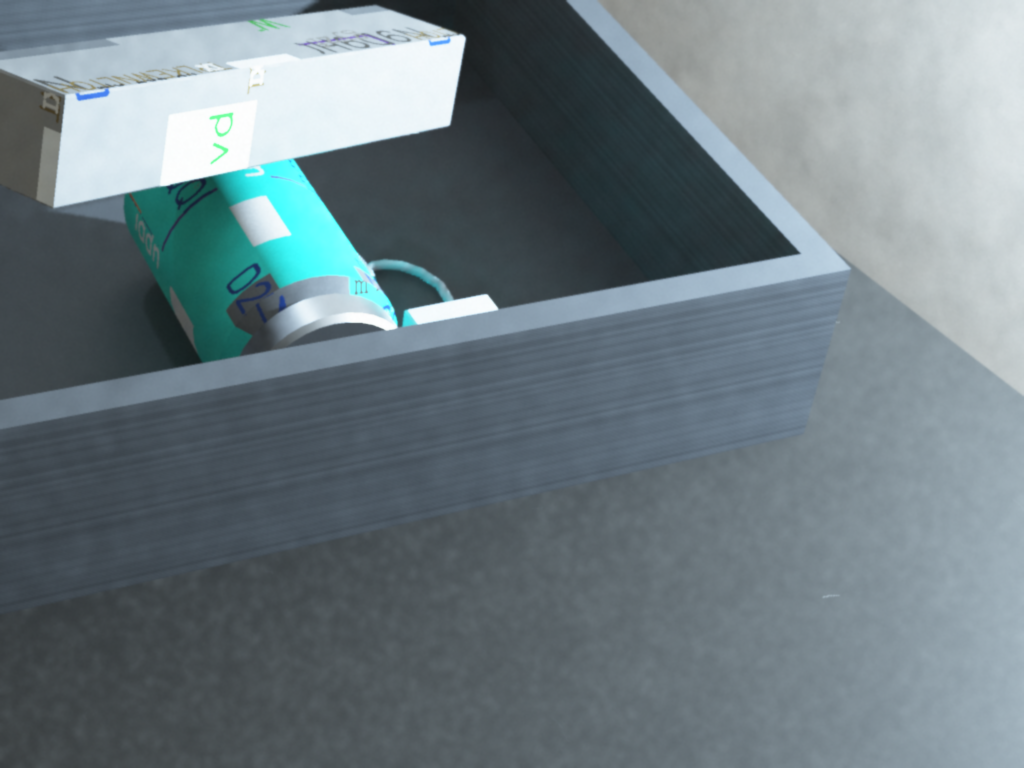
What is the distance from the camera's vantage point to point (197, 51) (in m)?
0.70

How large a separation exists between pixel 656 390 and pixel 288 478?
135 millimetres

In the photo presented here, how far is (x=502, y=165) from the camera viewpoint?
0.89m

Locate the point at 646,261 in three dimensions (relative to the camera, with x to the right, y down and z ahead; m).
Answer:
(0.053, -0.048, 0.835)

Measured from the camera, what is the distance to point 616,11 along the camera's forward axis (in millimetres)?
1472

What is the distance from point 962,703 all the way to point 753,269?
16.1 centimetres

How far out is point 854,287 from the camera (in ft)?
2.81

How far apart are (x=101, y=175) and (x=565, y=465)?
188 millimetres

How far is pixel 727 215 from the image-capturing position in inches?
30.49

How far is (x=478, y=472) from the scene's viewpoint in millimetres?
711

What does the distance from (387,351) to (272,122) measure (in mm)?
106

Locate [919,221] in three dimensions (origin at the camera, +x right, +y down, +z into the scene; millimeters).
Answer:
(250, -100, 1297)

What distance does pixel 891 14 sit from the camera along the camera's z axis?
1265mm

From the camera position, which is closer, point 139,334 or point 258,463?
point 258,463

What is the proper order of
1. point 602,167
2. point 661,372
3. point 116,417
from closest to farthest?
1. point 116,417
2. point 661,372
3. point 602,167

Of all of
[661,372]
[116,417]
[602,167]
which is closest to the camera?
[116,417]

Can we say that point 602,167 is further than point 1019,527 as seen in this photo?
Yes

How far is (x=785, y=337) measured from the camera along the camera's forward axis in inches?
29.10

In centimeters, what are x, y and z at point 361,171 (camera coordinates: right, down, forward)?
(-6.2, -8.7, 86.9)

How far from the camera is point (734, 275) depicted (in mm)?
719

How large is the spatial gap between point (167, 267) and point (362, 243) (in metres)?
0.11

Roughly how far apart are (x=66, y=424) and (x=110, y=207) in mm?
224
